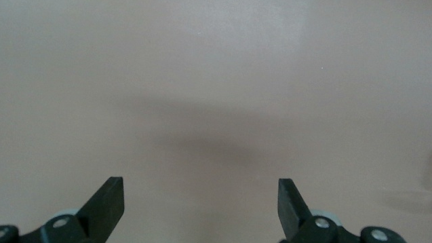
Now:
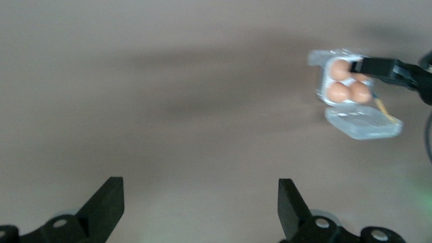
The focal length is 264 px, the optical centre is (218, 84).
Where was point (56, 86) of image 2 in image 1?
[222, 113]
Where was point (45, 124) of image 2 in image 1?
[202, 140]
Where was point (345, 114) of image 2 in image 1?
out of view
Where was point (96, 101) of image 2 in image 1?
[246, 133]
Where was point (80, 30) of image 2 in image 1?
[255, 76]
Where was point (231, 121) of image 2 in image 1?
[350, 181]
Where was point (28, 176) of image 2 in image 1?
[172, 178]
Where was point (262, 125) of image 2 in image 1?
[377, 194]
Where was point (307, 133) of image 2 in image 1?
[420, 216]
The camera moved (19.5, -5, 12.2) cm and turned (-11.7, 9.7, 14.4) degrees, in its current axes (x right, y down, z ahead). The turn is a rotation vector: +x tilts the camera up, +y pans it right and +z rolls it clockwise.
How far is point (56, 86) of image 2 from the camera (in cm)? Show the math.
Match in image 1: (222, 113)
Lens distortion: small
Without the rotation = (222, 113) rotated by (11.7, -9.7, -14.4) degrees = (178, 63)
Parallax in x = 178 − 56 = 122 px
Pixels from centre = 178 − 218 = -40 px
Depth = (focal length × move right − pixels from centre × move ahead) / parallax = (264 × 19.5 − (-40) × 12.2) / 122 = (5148 − (-488)) / 122 = 5636 / 122 = 46.2 cm
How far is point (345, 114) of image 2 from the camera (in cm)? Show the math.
Match in image 1: out of view, so can't triangulate
Depth ≈ 53.6 cm
